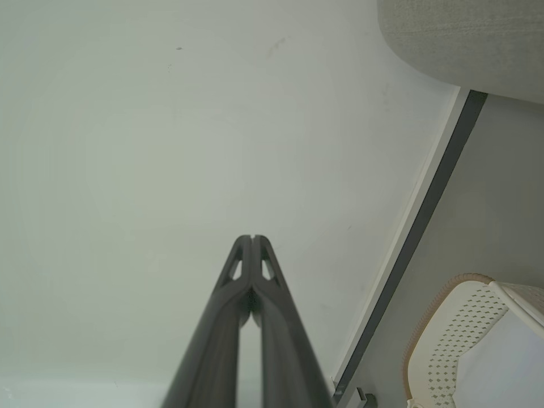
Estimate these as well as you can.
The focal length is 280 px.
Q1. Which is nearer to us in this shot, point x=49, y=227 or point x=182, y=313?
A1. point x=49, y=227

Q2. Which is nearer to us in this shot, point x=261, y=22 or point x=17, y=237?
A2. point x=261, y=22

Q3. Which is nearer to us in this shot, point x=343, y=215 or point x=86, y=148?
A3. point x=86, y=148

Q4. Find the depth of point x=436, y=386.
A4. 50.2 centimeters

Q5. how far is it point x=343, y=215 to point x=182, y=313
A5. 52.6 centimeters

Q6. Point x=49, y=227 to point x=261, y=22, how far?
A6. 61.6 centimeters

